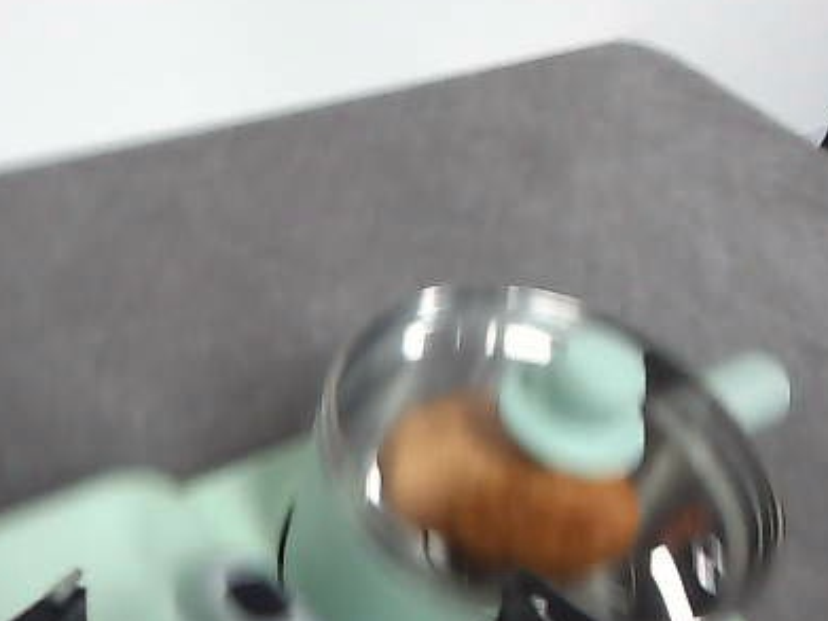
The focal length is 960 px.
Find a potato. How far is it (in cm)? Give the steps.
Pixel: (507, 488)
Edge pixels: (388, 440), (617, 559)
Span in pixels = √((617 − 388)² + (559 − 440)²) = 258 px
Real span ≈ 8.8 cm
Distance = focal length × real span / span in pixels = 960 × 8.8 / 258 = 32.7 cm
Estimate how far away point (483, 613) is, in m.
0.279
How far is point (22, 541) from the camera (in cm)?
33.3
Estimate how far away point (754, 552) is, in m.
0.317
